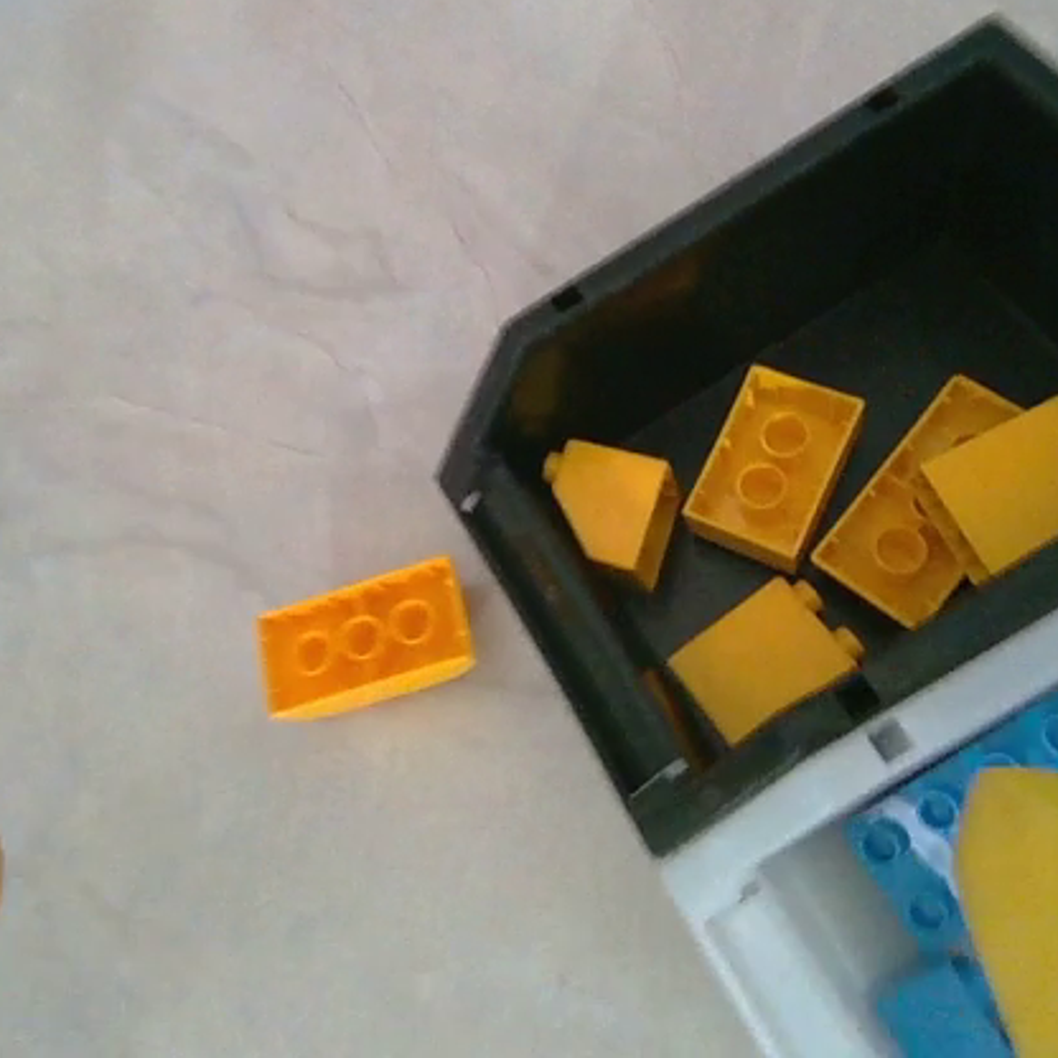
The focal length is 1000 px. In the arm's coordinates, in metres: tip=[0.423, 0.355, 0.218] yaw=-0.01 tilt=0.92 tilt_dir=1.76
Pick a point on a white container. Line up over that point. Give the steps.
White container: pixel (728, 883)
Where the gripper would land: (651, 882)
Offset right in the image: about 0.018 m
Offset up in the image: about -0.002 m
Image right, in the arm's axes = (cos(yaw), sin(yaw)) = (cos(-0.01), sin(-0.01)) = (1.000, -0.010)
Image up, in the arm's axes = (-sin(yaw), cos(yaw)) = (0.010, 1.000)
Move = offset right * image right + offset up * image up = 0.018 * (1.000, -0.010) + (-0.002) * (0.010, 1.000) = (0.018, -0.002) m
Target = tip + move = (0.423, 0.355) + (0.018, -0.002) = (0.441, 0.353) m
Length of the move = sqrt(0.018^2 + (-0.002)^2) = 0.018 m
Lined up before the move (within 0.02 m)? 0.018 < 0.02, so yes
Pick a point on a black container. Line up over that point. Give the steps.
Black container: pixel (563, 642)
Where the gripper would land: (651, 882)
Offset right in the image: about -0.018 m
Offset up in the image: about 0.058 m
Image right, in the arm's axes = (cos(yaw), sin(yaw)) = (cos(-0.01), sin(-0.01)) = (1.000, -0.010)
Image up, in the arm's axes = (-sin(yaw), cos(yaw)) = (0.010, 1.000)
Move = offset right * image right + offset up * image up = -0.018 * (1.000, -0.010) + 0.058 * (0.010, 1.000) = (-0.017, 0.058) m
Target = tip + move = (0.423, 0.355) + (-0.017, 0.058) = (0.406, 0.413) m
Length of the move = sqrt((-0.017)^2 + 0.058^2) = 0.060 m
Lined up before the move (within 0.02 m)? 0.060 >= 0.02, so no
